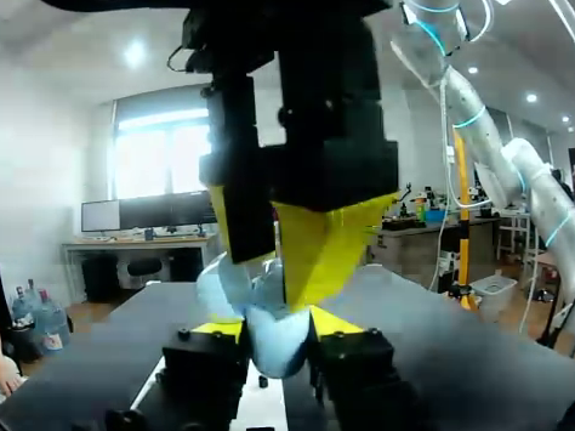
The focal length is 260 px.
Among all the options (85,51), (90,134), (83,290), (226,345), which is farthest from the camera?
(90,134)

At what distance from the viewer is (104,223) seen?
7.250ft

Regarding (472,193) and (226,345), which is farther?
(472,193)

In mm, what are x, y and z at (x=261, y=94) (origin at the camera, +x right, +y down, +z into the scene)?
(-299, -1437, 2776)

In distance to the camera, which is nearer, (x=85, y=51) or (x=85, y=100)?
(x=85, y=51)

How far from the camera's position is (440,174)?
9.339 feet

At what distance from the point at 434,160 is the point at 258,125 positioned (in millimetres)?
2255

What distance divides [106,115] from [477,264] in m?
4.301

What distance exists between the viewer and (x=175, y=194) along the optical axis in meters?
2.362

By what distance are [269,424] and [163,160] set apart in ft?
10.027

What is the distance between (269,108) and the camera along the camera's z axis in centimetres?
279.6

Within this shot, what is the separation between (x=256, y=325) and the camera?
3.28 inches

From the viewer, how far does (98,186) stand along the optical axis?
2.475 metres

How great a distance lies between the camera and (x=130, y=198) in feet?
7.489

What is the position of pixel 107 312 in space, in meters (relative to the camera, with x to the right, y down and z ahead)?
(-1.745, 0.962, 1.905)

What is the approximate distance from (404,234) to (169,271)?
1.945 meters

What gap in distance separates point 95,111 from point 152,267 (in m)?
2.347

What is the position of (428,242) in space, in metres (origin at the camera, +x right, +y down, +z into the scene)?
(0.932, 0.177, 1.494)

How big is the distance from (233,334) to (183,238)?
7.217 feet

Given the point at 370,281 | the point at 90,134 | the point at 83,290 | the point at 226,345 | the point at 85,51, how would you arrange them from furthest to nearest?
the point at 90,134 → the point at 83,290 → the point at 85,51 → the point at 370,281 → the point at 226,345

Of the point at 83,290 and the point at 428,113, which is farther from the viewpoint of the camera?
the point at 428,113

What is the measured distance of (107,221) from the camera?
2218 millimetres

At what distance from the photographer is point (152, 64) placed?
207.3 centimetres
